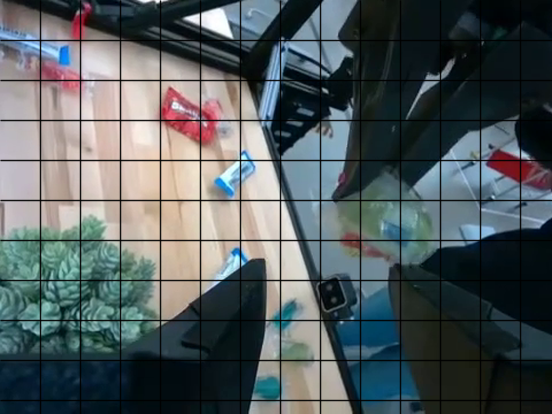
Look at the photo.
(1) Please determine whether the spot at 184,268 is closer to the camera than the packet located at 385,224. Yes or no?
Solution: no
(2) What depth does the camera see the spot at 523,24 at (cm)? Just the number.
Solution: 10.7
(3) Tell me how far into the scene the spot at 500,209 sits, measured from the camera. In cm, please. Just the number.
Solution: 368.8
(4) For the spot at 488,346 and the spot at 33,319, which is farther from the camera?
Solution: spot at 33,319
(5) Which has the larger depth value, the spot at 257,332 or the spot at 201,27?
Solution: spot at 201,27
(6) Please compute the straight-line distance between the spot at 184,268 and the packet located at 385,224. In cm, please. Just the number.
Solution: 35.9
